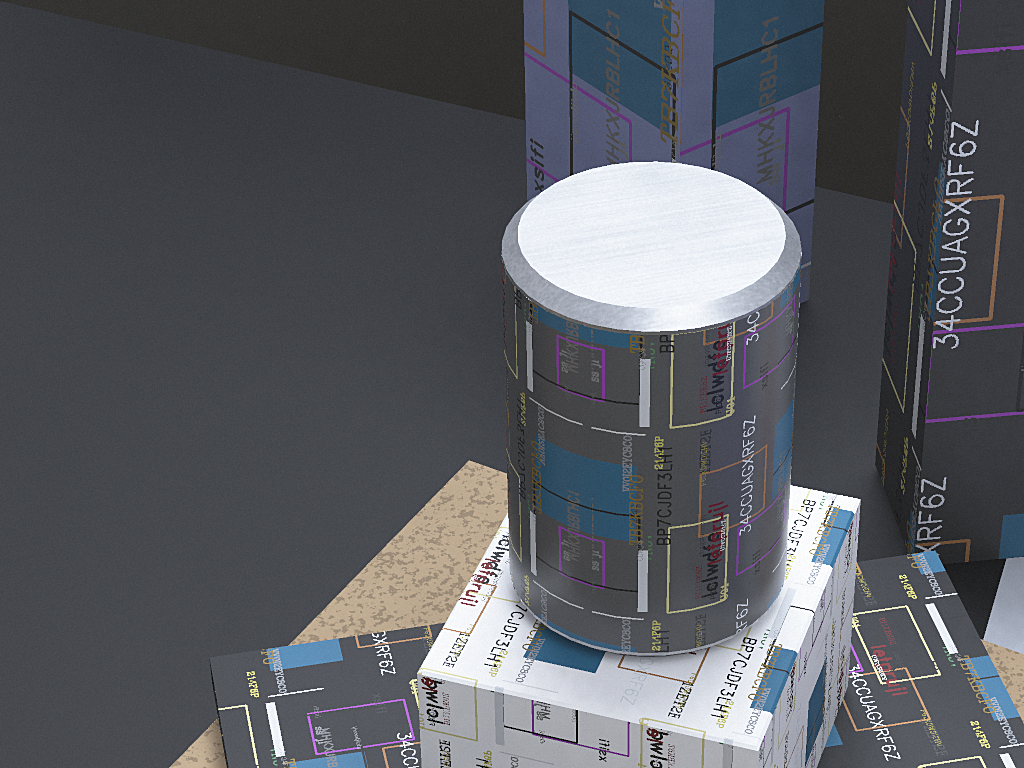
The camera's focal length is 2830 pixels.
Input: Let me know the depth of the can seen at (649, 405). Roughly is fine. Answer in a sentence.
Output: The can seen at (649, 405) sits about 68 cm away.
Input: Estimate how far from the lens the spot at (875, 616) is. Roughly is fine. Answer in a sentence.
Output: It's roughly 85 cm from the lens.
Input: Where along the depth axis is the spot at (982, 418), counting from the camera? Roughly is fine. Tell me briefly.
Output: Roughly 95 cm.
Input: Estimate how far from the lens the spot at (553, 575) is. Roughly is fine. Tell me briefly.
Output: Approximately 73 cm.
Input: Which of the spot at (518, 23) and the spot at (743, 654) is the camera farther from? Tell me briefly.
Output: Looks like the spot at (518, 23).
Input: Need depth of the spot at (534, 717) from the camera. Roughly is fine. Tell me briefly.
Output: Looks like 73 cm.
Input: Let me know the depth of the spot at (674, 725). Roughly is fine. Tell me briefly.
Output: Depth: 71 cm.
